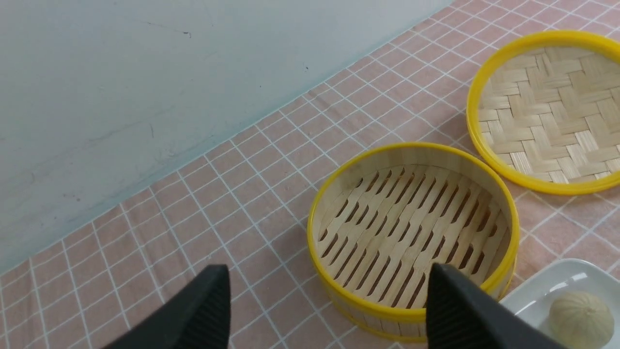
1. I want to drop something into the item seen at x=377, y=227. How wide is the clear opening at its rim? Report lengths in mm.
About 213 millimetres
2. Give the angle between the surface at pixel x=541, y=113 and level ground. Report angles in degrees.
About 22°
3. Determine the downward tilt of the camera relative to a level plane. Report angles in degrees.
About 47°
